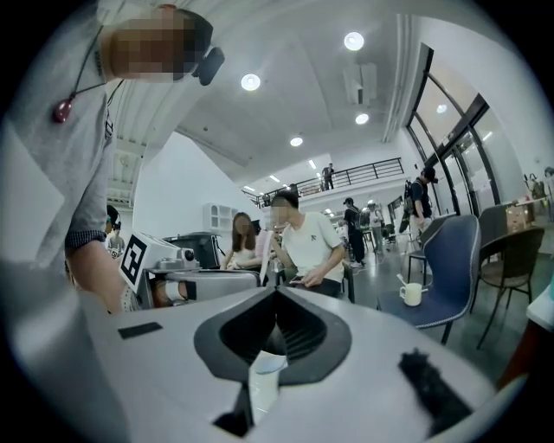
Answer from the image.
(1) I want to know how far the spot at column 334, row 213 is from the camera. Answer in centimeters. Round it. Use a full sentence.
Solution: Measured from the camera, the spot at column 334, row 213 is 657 cm away.
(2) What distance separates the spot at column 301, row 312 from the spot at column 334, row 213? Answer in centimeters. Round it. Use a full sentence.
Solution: The segment joining the spot at column 301, row 312 and the spot at column 334, row 213 has a length of 713 cm.
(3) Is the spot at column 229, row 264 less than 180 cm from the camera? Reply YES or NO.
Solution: YES
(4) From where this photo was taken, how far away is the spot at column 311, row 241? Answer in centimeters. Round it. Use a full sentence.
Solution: In camera coordinates, the spot at column 311, row 241 has a depth of 86 cm.
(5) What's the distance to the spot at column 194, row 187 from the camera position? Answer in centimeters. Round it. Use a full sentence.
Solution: Looking through the camera, the spot at column 194, row 187 is about 266 cm away.
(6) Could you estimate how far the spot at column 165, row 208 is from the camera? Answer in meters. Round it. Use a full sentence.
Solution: In camera coordinates, the spot at column 165, row 208 has a depth of 1.98 m.
